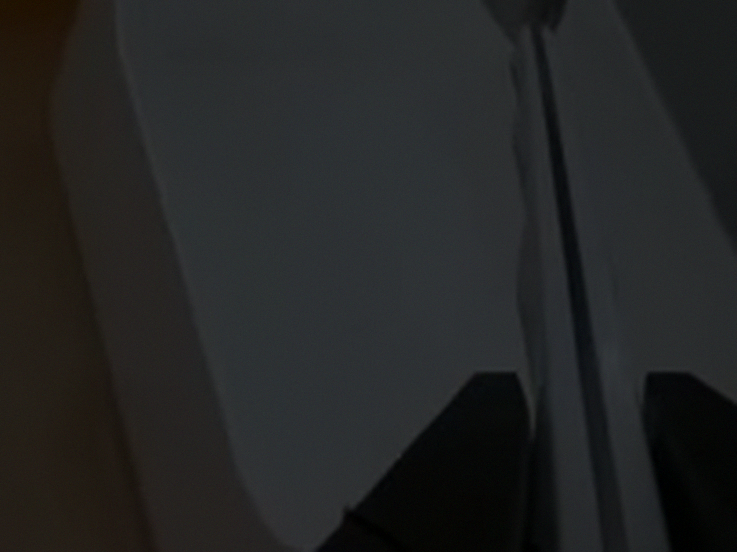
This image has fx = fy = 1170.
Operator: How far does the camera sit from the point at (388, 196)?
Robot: 0.348 m
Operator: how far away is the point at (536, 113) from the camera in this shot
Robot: 0.123 m
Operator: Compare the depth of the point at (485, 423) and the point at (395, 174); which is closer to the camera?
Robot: The point at (485, 423)
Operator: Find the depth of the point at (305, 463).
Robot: 0.292 m
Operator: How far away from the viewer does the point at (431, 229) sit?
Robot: 0.350 m
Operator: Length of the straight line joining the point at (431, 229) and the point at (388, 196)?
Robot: 0.016 m
